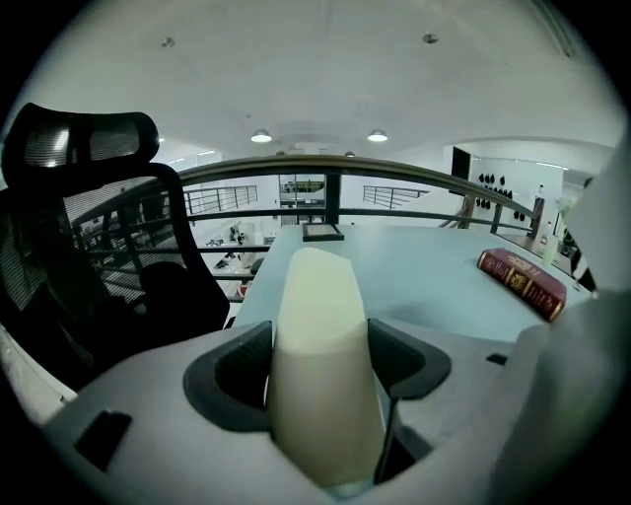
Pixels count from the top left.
What's the depth to the point at 296,152? Use a full sentence.
In camera coordinates, the point at 296,152 has a depth of 453 cm.
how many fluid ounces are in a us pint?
16 fluid ounces
Depth check: which is nearer the camera, the point at 274,128 or the cream block seen at 321,344? Use a full sentence.
When the point at 274,128 and the cream block seen at 321,344 are compared by distance to the camera, the closer is the cream block seen at 321,344.
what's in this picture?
a gripper holds a pale cream object over a light blue table, with a black mesh chair on the left and a thick red book on the right.
how far is it the point at 296,152 to the cream block seen at 321,344
Use a full sentence.
In the real scene, the point at 296,152 and the cream block seen at 321,344 are separated by 567 cm, point to point.
Depth of the point at 380,288 from the viewer? Use a full sentence.
The point at 380,288 appears at a camera distance of 22 cm.
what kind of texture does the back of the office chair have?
it's a see-through black mesh.
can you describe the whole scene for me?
it's a fisheye view of an indoor space with a white ceiling and round lights, seen from above a pale blue table. a railing runs behind the table, and past it there's an open area lower down. a dark office chair sits on the left, and a red book and some bottles are over on the right.
